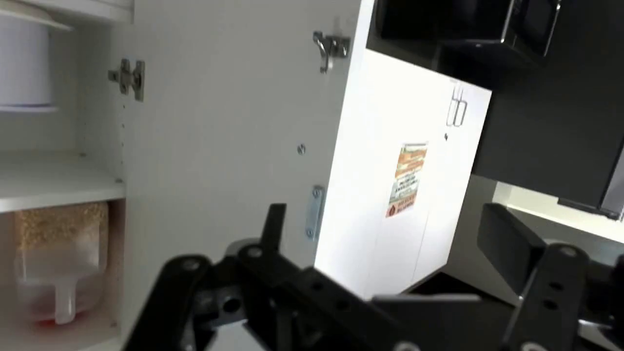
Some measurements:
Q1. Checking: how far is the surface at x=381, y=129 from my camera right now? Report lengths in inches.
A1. 42.2 in

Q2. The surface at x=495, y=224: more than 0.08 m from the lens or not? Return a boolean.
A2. True

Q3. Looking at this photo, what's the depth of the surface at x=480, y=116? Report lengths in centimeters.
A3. 164.2 cm

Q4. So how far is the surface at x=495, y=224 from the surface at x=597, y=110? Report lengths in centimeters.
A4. 168.5 cm

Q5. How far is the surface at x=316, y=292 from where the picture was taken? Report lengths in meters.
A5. 0.089 m

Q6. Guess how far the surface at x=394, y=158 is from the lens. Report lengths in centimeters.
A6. 117.2 cm

